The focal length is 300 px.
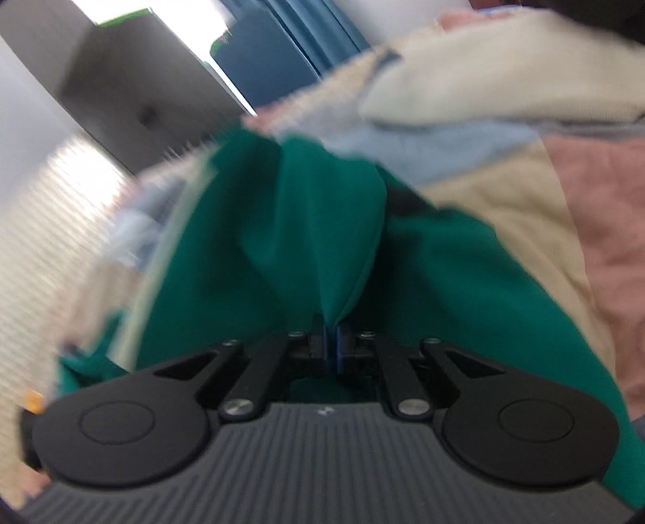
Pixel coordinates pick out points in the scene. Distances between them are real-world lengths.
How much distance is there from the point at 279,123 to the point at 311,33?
1.66m

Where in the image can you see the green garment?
[282, 226]

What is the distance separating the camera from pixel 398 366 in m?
0.07

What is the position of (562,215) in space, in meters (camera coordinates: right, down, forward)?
(0.167, -0.026, 0.163)

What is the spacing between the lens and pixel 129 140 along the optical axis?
1.22m

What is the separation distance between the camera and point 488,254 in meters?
0.14

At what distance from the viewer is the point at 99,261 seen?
622mm

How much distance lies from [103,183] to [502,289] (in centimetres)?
144.6

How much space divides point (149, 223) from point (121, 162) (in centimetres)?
76.8

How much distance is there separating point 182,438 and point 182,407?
1.0cm

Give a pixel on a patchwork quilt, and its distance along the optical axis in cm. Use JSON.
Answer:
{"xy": [504, 194], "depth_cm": 20.5}

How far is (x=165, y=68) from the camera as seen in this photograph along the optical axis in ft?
3.83

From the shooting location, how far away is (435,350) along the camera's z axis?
0.267ft

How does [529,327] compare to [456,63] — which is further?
[456,63]

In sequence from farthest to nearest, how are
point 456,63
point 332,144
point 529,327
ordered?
point 332,144
point 456,63
point 529,327

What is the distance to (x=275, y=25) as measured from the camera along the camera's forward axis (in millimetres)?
1070

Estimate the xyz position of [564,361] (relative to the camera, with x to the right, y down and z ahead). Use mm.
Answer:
(105, 49, 94)

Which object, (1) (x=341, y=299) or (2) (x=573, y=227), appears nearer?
(1) (x=341, y=299)

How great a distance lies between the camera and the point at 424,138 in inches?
12.30
